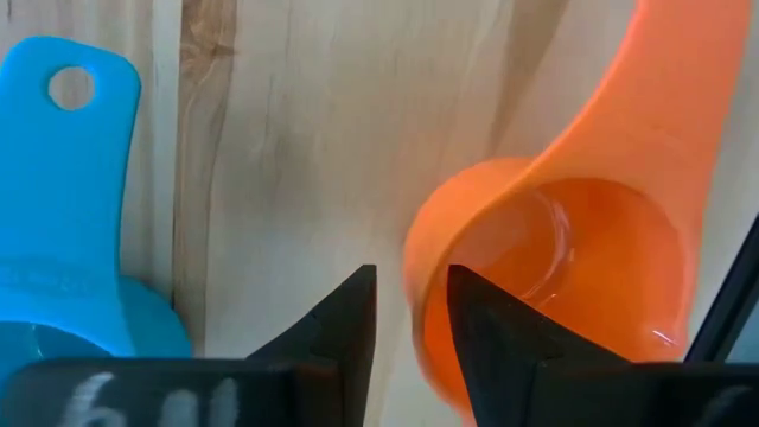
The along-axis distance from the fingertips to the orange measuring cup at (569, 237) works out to 29 millimeters.
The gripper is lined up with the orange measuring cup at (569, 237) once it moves 56 millimeters to the right and 2 millimeters up.
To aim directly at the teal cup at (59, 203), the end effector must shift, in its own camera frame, up.
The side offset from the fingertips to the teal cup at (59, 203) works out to 91 millimeters to the left.
